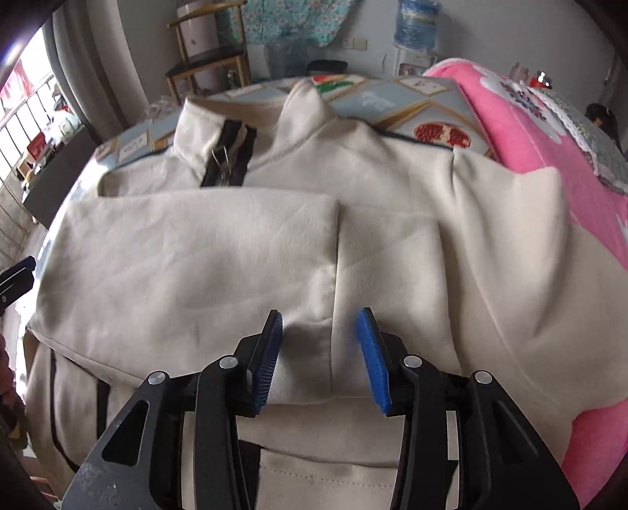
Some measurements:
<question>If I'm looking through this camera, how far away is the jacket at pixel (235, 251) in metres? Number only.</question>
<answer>0.134</answer>
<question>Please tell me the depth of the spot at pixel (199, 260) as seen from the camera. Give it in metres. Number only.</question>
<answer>0.130</answer>
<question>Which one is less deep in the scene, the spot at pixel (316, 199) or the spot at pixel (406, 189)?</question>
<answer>spot at pixel (316, 199)</answer>
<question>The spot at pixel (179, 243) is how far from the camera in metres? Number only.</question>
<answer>0.136</answer>
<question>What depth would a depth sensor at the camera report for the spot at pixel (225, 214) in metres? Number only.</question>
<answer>0.144</answer>
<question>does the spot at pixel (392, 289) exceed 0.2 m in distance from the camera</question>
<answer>no</answer>
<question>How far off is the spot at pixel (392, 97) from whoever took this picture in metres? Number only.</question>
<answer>0.254</answer>
